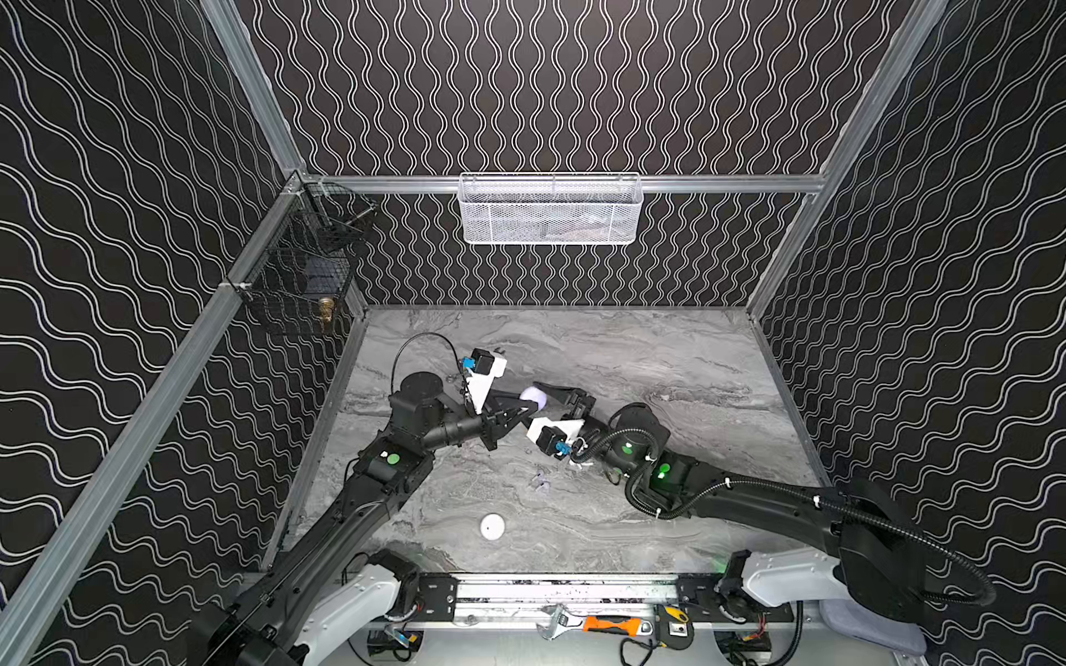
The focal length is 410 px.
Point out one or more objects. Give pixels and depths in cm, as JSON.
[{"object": "white mesh basket", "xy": [586, 213], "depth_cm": 96.5}, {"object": "black wire basket", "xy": [302, 271], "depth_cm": 93.1}]
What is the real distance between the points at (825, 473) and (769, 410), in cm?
18.2
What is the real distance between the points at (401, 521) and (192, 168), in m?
0.720
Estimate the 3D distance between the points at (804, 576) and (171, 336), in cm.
94.8
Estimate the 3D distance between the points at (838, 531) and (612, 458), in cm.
27.3
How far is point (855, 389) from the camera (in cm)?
86.3
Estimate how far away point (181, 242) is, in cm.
62.4
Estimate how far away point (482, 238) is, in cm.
91.7
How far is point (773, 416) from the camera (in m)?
1.010
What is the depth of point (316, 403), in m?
1.044
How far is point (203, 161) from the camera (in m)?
0.676
